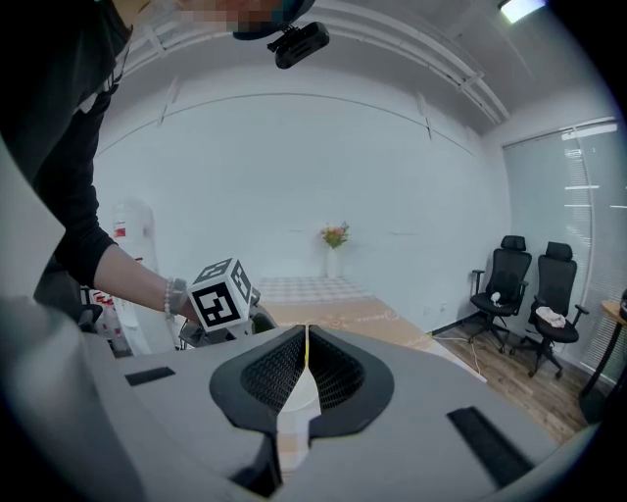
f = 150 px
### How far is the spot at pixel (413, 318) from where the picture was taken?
It's roughly 114.6 centimeters from the lens.

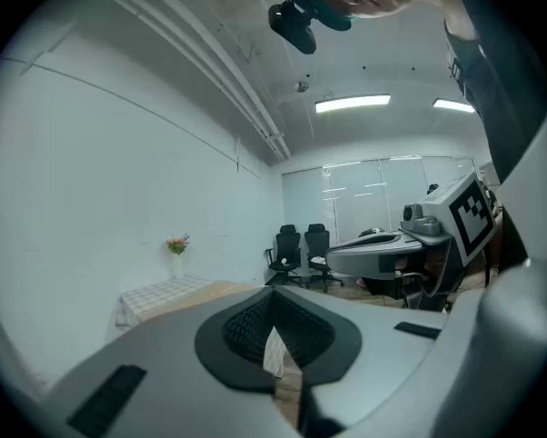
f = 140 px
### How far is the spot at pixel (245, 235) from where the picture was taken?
It's roughly 195.1 centimeters from the lens.

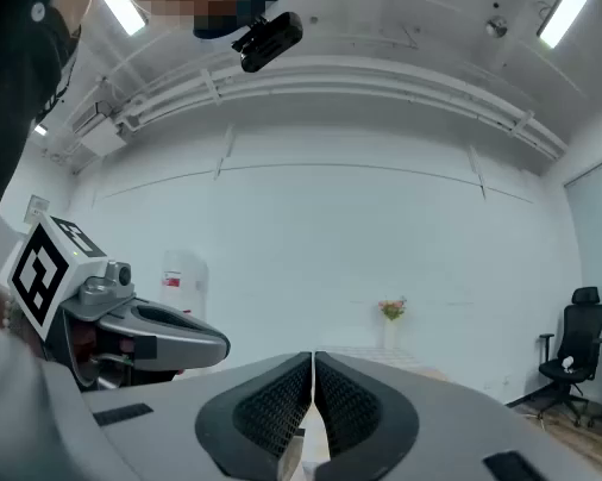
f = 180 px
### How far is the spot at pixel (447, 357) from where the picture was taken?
It's roughly 86.5 centimeters from the lens.

